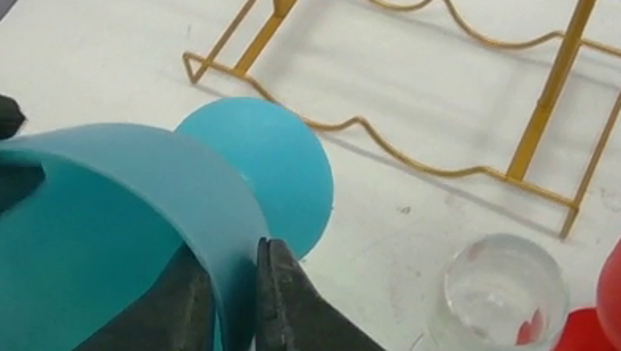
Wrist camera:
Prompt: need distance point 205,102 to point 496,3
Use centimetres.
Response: 28.4

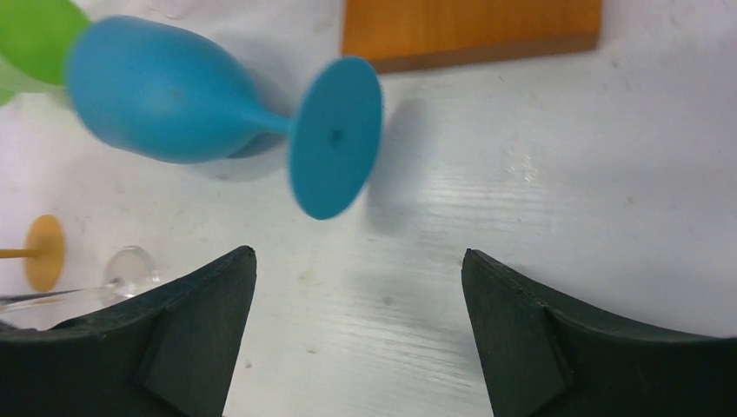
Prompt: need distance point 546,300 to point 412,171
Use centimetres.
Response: 11.7

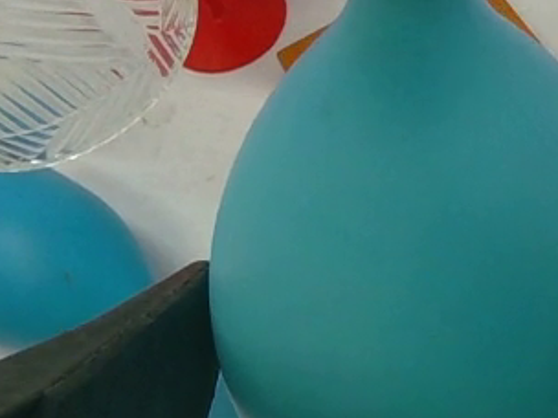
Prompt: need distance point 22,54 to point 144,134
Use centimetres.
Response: 31.0

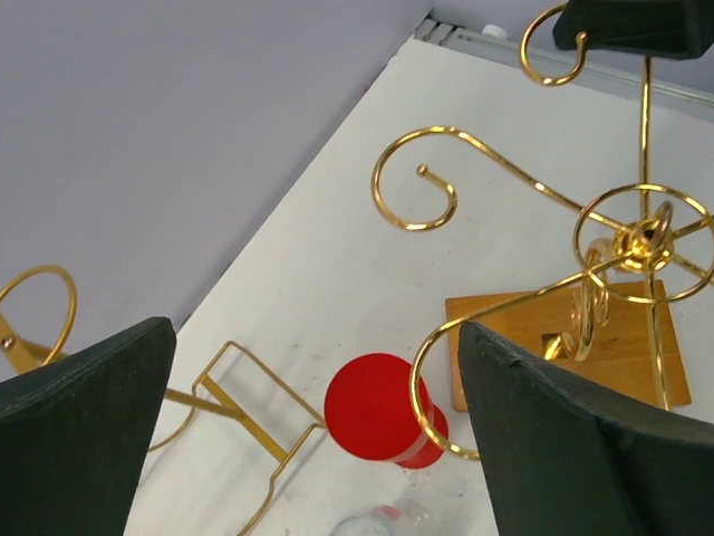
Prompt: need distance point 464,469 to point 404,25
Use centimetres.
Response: 64.0

